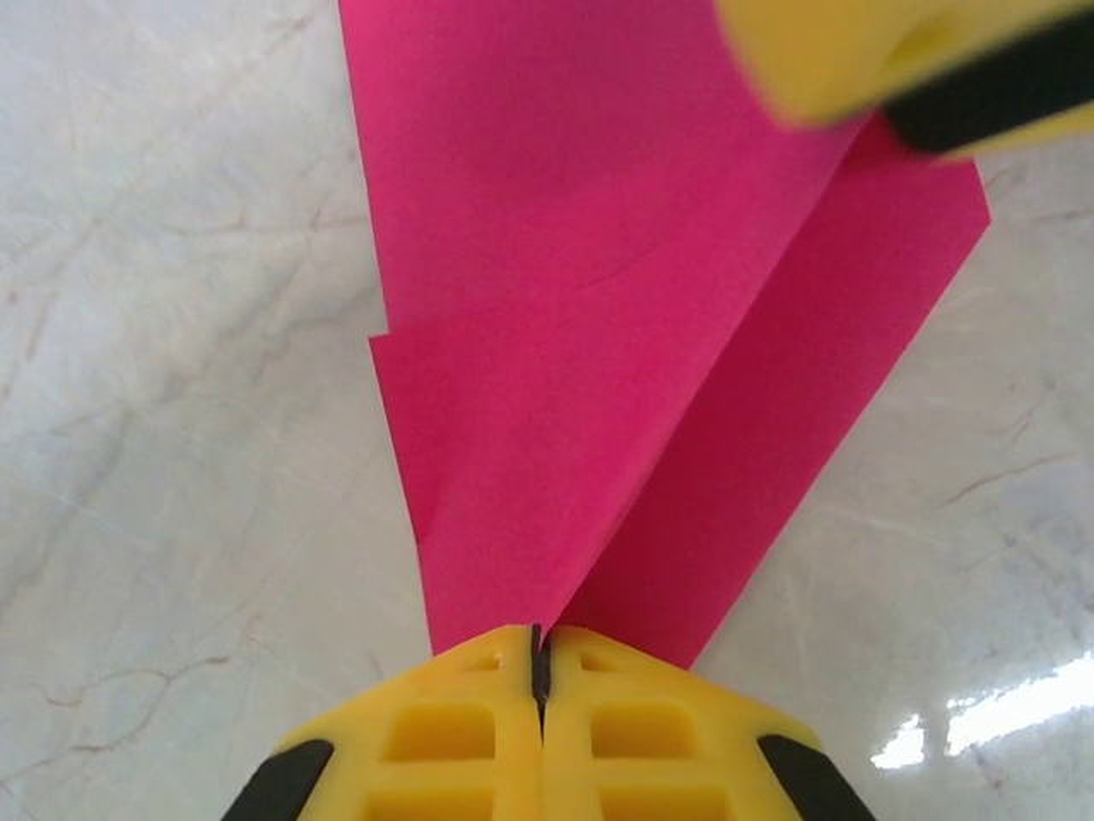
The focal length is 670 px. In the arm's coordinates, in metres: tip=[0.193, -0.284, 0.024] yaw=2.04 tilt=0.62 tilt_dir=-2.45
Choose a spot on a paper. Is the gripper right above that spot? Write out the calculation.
Paper: pixel (646, 308)
Where the gripper would land: (553, 652)
Offset right in the image ≈ 0.016 m
Offset up in the image ≈ 0.051 m
Image right, in the arm's axes = (cos(yaw), sin(yaw)) = (cos(2.04), sin(2.04)) = (-0.452, 0.892)
Image up, in the arm's axes = (-sin(yaw), cos(yaw)) = (-0.892, -0.452)
Move = offset right · image right + offset up · image up = 0.016 · (-0.452, 0.892) + 0.051 · (-0.892, -0.452) = (-0.053, -0.009) m
New position = tip + move = (0.193, -0.284) + (-0.053, -0.009) = (0.140, -0.293) m
Distance to move = √((-0.053)² + (-0.009)²) = 0.054 m
Lined up (within 0.02 m)? 0.054 ≥ 0.02, so no
